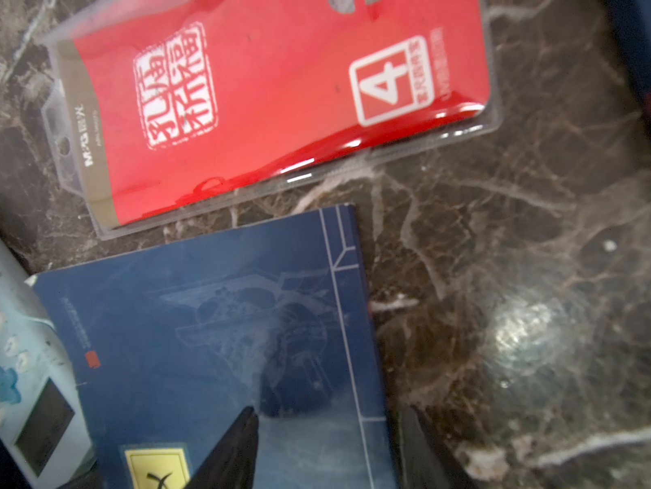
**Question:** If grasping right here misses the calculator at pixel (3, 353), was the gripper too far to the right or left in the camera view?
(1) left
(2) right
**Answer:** 2

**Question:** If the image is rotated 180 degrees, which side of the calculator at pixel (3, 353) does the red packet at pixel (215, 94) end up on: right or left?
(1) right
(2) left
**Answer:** 2

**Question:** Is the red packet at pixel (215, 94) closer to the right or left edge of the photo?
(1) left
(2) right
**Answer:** 1

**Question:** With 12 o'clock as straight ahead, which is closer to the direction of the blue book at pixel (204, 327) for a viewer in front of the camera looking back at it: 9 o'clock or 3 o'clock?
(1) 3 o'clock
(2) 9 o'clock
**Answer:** 1

